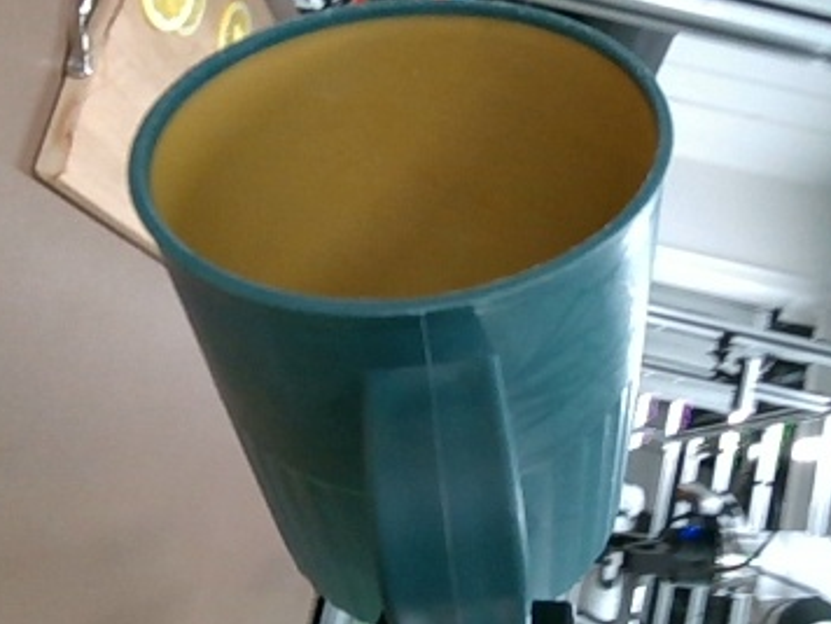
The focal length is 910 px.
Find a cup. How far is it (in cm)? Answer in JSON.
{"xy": [409, 342], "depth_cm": 10.9}
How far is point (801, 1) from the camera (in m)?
0.680
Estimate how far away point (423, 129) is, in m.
0.170
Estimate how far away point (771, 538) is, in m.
1.135
